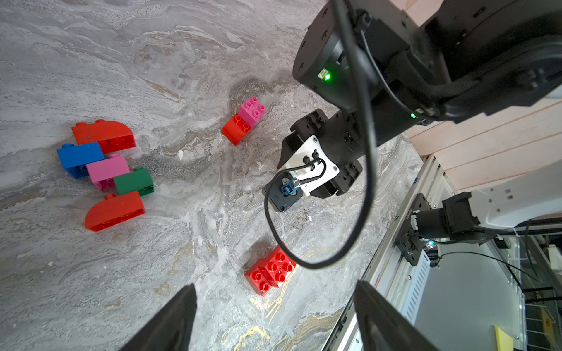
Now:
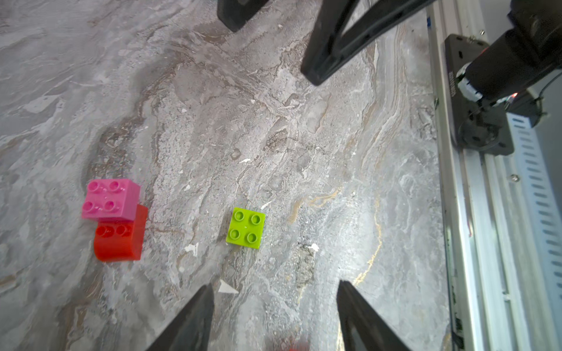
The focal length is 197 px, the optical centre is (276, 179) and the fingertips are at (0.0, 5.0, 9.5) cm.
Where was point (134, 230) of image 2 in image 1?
[248, 132]
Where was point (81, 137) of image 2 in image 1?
[242, 70]
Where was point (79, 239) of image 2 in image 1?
[215, 110]
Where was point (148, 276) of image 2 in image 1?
[234, 156]
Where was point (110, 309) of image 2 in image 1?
[210, 152]
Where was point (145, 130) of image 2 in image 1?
[270, 96]
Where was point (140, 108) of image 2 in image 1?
[274, 85]
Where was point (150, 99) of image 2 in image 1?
[281, 86]
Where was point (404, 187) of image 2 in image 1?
[361, 234]
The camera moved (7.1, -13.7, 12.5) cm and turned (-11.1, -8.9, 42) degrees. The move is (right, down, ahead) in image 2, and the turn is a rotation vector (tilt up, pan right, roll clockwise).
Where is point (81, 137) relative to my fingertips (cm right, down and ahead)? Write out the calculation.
Same point in image 1: (242, 70)
Lens distortion: small, but non-square pixels can throw off triangulation
Depth by eye: about 22.0 cm
Right of the camera: about -21.8 cm
Down from the camera: about -4.5 cm
From the fingertips = (right, down, depth) - fingertips = (-21.8, -4.5, 22.0) - (0.0, 5.0, 9.5) = (-21.8, -9.5, 12.5) cm
Between the fingers? no
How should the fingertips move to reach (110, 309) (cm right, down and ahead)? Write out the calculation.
Same point in image 1: (210, 152)
Lens distortion: small
With the camera's turn undone = (210, 152) rotated by (11.1, 8.9, -42) degrees = (225, 158)
Shift in y = 158 - 309 = -151 px
Pixels from centre = 158 - 179 = -21 px
Depth = (focal length * move down - pixels from centre * move ahead) / shift = (197 * (-13.7) - (-21) * 12.5) / (-151) = (-2698.9 - (-262.5)) / (-151) = -2436.4 / (-151) = 16.1 cm
Right of the camera: about -13.6 cm
Down from the camera: about 9.9 cm
From the fingertips = (right, down, depth) - fingertips = (-13.6, 9.9, 16.1) - (0.0, 5.0, 9.5) = (-13.6, 4.9, 6.6) cm
Between the fingers? no
